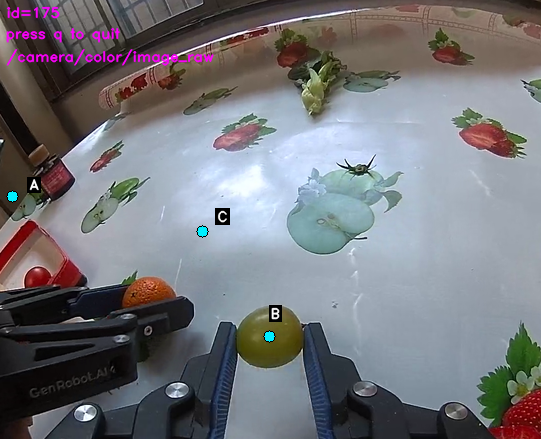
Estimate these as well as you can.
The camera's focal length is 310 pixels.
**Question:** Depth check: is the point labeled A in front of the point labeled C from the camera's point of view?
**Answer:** No.

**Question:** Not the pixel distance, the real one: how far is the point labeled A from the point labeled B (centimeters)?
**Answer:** Roughly 236.4 centimeters in a straight line.

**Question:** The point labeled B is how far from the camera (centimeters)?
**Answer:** 10.9 centimeters or so.

